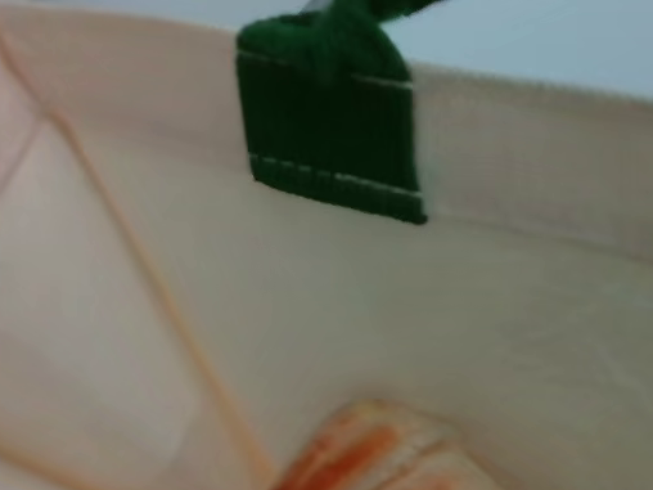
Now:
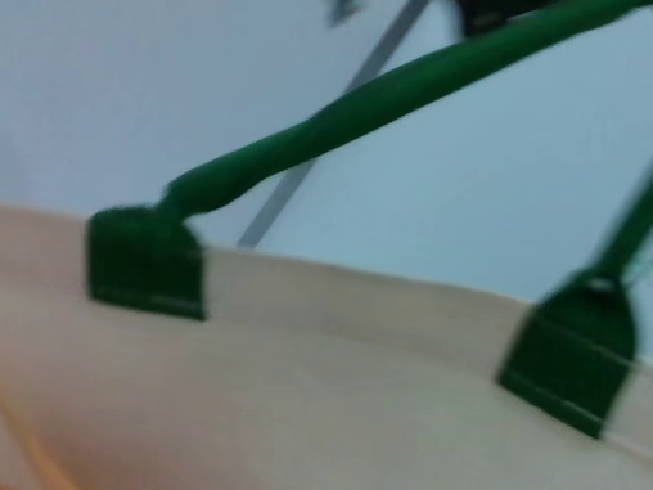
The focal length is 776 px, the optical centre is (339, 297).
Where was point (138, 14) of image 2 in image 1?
out of view
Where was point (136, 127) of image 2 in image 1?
out of view
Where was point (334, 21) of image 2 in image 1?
out of view
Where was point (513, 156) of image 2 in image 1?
out of view
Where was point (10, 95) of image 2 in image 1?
out of view
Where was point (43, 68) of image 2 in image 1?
out of view
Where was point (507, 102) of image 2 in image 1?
out of view
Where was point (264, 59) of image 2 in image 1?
out of view
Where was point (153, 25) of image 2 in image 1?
out of view
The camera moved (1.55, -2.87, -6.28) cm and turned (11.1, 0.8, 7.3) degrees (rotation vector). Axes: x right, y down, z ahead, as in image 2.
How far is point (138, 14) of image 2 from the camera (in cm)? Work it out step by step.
Same point in image 1: out of view, so can't triangulate
Depth by eye: about 62.5 cm
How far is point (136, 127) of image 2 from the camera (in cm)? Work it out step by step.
Same point in image 1: out of view, so can't triangulate
Depth by eye: about 67.4 cm
